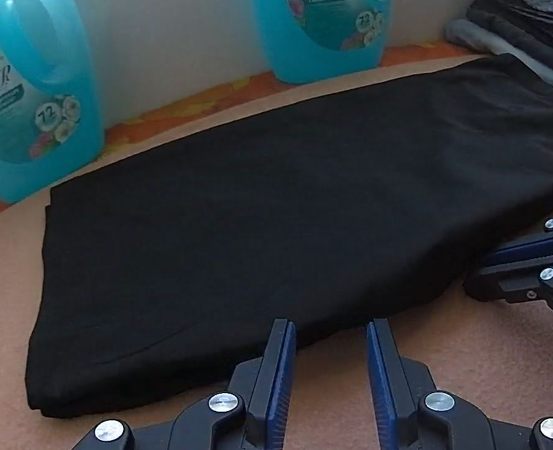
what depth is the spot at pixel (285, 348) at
The camera is 10.1 cm from the spot at pixel (285, 348).
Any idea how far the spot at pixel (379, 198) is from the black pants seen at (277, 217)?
Straight line: 6.2 cm.
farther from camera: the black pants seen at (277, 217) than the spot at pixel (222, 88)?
No
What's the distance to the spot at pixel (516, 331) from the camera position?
Somewhere near 15.5 cm.
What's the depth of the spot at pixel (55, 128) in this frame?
Looks like 30.7 cm.
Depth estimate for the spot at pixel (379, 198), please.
The camera is 22.3 cm from the spot at pixel (379, 198).
